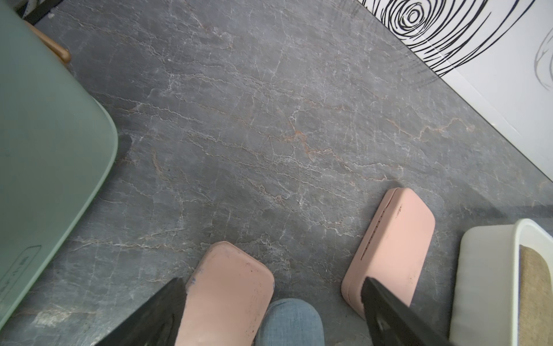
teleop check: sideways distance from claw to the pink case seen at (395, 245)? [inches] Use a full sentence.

Lining my fingers up with the pink case seen at (395, 245) takes a sideways move of 5.7 in right.

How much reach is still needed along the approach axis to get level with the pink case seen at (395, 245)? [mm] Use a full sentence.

Ignoring sideways offset, the pink case seen at (395, 245) is ahead of the fingertips along the tool axis by 109 mm.

